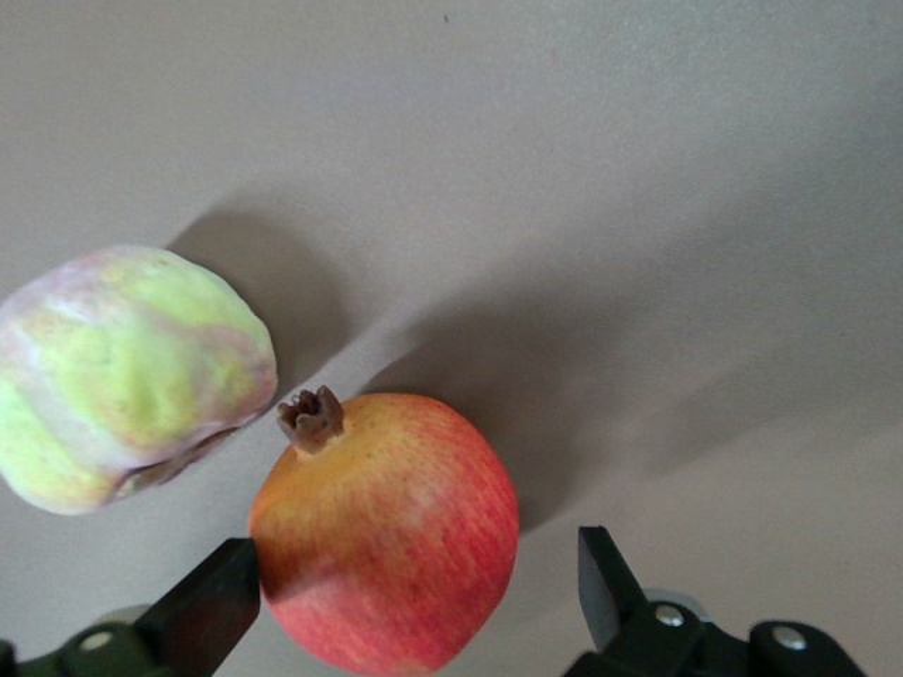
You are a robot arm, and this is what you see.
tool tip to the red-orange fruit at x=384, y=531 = 36mm.
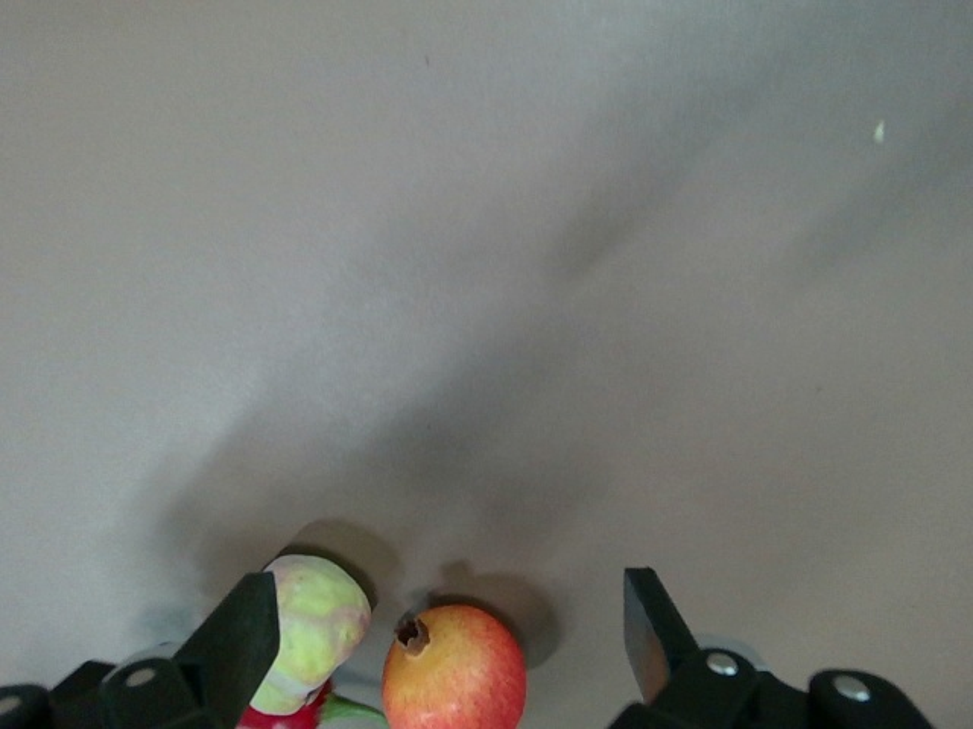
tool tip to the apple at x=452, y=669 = 151mm.
